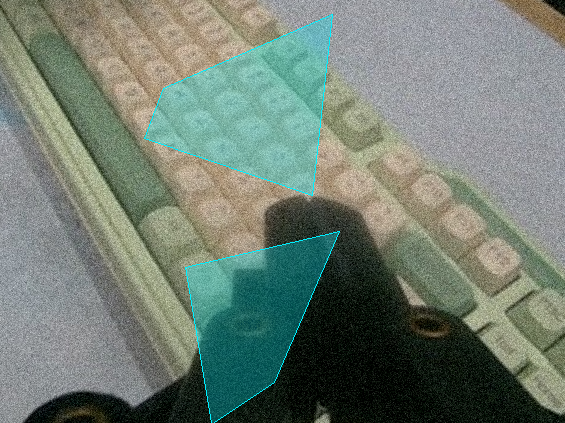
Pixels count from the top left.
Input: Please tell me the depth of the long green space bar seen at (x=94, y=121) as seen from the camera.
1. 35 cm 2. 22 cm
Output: 2
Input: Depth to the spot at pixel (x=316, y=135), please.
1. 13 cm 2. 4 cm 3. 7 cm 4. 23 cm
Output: 4
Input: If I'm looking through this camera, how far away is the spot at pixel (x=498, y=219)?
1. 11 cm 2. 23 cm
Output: 2
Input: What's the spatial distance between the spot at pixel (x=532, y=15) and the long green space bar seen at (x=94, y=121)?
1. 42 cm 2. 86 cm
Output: 1
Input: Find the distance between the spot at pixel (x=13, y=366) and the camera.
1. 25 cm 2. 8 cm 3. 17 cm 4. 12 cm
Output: 3
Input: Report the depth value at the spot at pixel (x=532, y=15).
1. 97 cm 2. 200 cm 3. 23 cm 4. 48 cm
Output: 4
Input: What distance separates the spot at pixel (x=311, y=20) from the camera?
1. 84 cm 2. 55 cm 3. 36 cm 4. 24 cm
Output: 3
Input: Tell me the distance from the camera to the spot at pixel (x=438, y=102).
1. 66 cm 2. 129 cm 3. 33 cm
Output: 3
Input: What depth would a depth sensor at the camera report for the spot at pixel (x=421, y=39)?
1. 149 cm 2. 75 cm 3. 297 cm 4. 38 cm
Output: 4
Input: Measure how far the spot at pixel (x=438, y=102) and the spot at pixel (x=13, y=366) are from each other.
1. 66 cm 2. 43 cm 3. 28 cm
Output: 3
